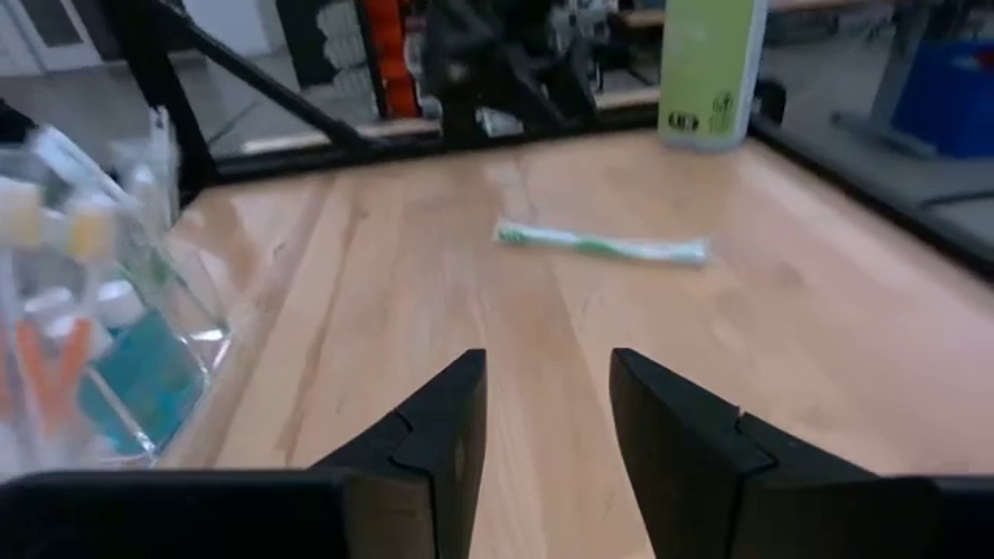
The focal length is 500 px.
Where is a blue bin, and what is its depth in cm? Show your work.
Pixel: (943, 114)
Endpoints: (942, 44), (942, 154)
Span in the image = 154 − 44 = 110 px
Actual span ≈ 51.2 cm
Distance from the camera = focal length × actual span / span in the image = 500 × 51.2 / 110 = 232.7 cm
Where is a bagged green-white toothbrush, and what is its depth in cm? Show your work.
Pixel: (685, 253)
Endpoints: (495, 231), (707, 253)
Span in the image = √((707 − 495)² + (253 − 231)²) = 213 px
Actual span ≈ 19.3 cm
Distance from the camera = focal length × actual span / span in the image = 500 × 19.3 / 213 = 45.3 cm
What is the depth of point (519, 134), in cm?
67.7
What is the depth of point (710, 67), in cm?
55.2
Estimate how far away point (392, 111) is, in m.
2.52
